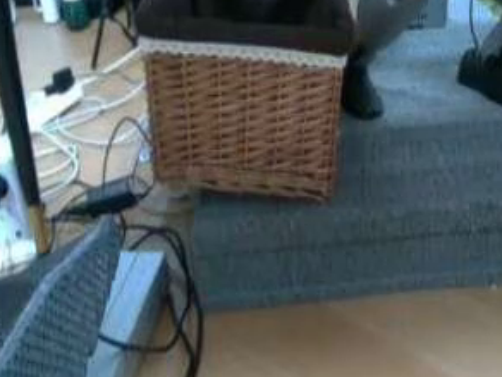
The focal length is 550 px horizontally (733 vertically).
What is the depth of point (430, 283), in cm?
91.3
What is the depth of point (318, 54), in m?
0.810
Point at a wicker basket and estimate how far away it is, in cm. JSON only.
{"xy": [244, 117], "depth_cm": 84.7}
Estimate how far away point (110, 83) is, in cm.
168.4
